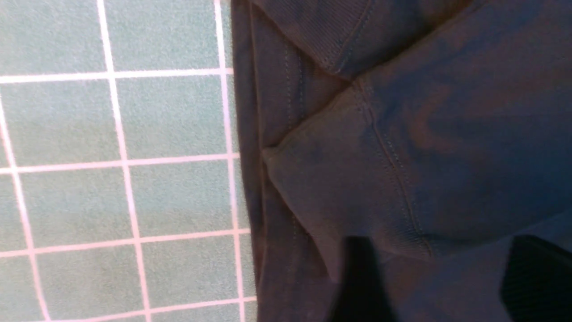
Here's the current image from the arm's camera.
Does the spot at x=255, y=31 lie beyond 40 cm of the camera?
No.
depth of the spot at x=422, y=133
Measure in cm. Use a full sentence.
From the viewpoint of this photo, the spot at x=422, y=133 is 19.8 cm away.
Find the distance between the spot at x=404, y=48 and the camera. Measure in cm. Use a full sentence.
From the viewpoint of this photo, the spot at x=404, y=48 is 18.4 cm away.
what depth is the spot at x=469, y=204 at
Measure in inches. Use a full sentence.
The distance between the lens and the spot at x=469, y=204 is 8.4 in.
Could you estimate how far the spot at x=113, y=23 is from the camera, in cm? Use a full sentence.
The estimated depth of the spot at x=113, y=23 from the camera is 17.0 cm.
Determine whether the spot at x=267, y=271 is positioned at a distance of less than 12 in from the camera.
Yes.
